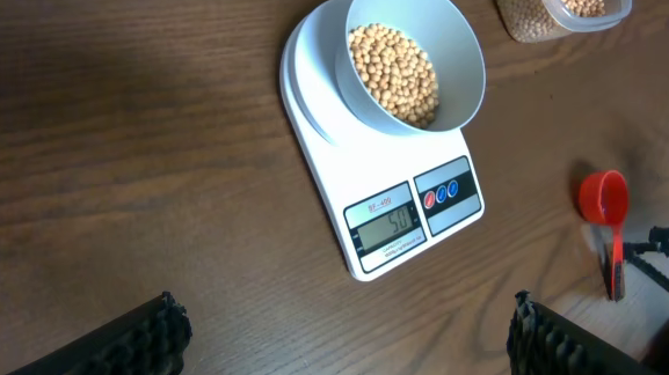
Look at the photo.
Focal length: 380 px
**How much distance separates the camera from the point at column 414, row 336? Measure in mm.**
320 mm

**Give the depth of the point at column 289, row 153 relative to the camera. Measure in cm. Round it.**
31 cm

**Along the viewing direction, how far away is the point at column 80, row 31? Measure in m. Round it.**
0.26 m

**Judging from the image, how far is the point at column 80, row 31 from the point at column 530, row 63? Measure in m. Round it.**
0.46 m

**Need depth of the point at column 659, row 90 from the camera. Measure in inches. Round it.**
23 in

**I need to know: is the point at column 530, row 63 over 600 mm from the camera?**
no

